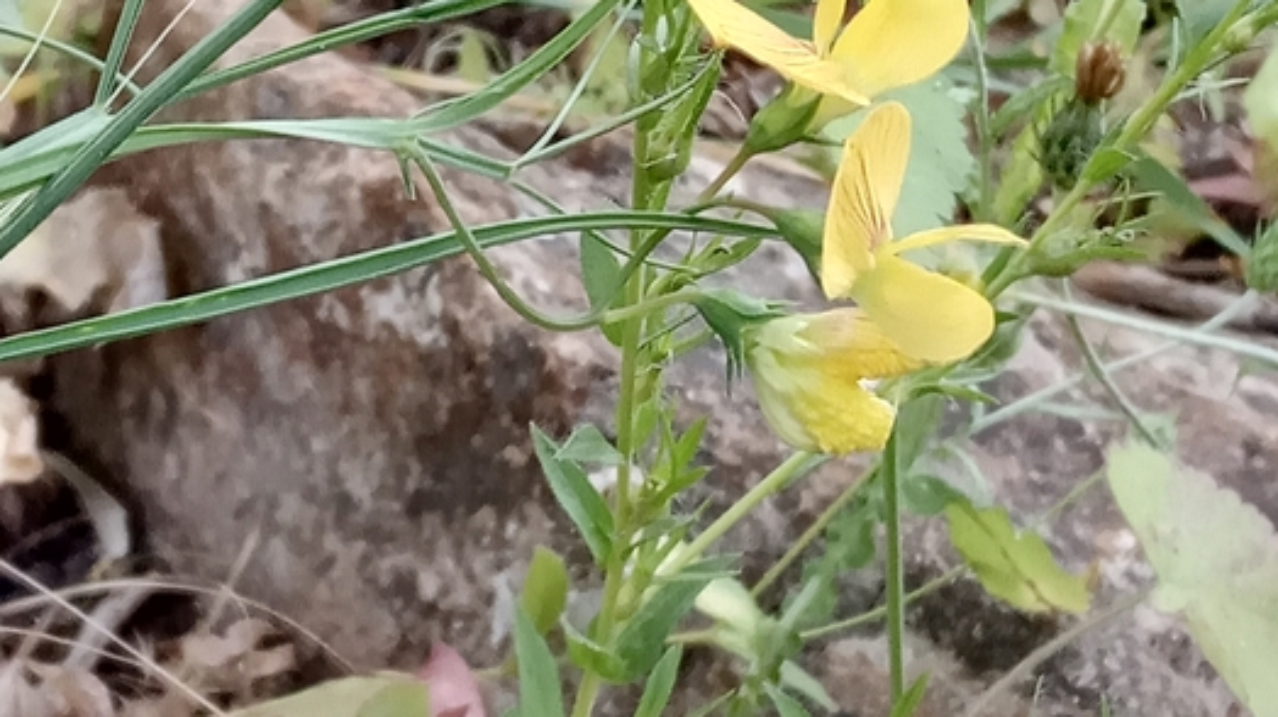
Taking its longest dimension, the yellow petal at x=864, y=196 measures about 1 in.
